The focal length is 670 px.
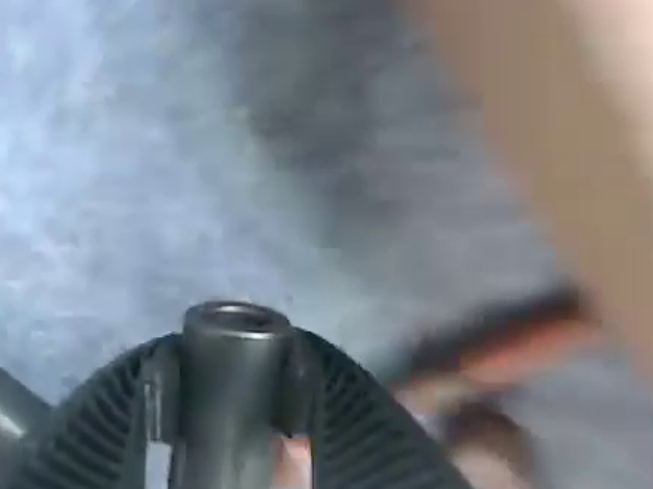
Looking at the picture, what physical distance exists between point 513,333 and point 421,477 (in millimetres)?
67

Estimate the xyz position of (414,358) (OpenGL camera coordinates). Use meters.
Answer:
(0.019, -0.025, -0.152)

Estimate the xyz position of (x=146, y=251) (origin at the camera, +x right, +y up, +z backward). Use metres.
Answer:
(-0.037, -0.002, -0.139)

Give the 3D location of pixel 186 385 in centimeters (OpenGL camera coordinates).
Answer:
(-2.3, -2.3, -11.2)

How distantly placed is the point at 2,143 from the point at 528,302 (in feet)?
0.38

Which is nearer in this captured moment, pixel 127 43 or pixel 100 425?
pixel 100 425

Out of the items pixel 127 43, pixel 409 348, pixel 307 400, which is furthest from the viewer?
pixel 409 348

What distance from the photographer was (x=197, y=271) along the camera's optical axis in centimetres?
14.1

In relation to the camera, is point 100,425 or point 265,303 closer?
point 100,425

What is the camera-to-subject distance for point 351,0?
0.445 feet

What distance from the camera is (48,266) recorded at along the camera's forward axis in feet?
0.45

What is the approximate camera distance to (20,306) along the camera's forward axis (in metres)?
0.14

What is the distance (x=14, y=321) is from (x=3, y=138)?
37 millimetres

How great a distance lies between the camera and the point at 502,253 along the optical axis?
150mm

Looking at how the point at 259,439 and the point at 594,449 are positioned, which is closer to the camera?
the point at 259,439

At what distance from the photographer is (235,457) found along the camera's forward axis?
11.2 centimetres

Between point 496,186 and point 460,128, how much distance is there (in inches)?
0.58

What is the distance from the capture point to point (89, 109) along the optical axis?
13.2cm

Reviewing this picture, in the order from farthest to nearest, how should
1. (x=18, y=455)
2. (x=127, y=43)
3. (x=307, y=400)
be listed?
(x=127, y=43), (x=307, y=400), (x=18, y=455)

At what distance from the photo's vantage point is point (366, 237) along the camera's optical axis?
145 mm

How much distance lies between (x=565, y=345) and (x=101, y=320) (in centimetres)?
9.9

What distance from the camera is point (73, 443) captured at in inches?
3.60

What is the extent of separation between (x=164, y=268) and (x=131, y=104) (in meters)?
0.03
